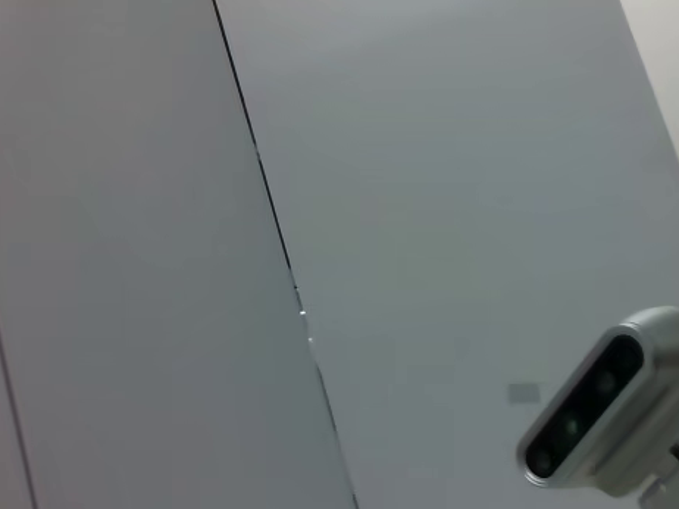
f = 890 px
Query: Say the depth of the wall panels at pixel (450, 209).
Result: approximately 934mm
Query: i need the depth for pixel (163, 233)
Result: approximately 793mm
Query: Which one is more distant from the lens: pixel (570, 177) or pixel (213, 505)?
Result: pixel (570, 177)
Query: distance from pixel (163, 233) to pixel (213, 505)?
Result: approximately 238mm
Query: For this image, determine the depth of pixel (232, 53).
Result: approximately 1052mm
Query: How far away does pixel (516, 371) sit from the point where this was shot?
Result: approximately 888mm
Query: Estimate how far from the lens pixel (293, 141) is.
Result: approximately 1011mm
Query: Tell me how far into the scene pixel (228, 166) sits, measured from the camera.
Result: approximately 951mm
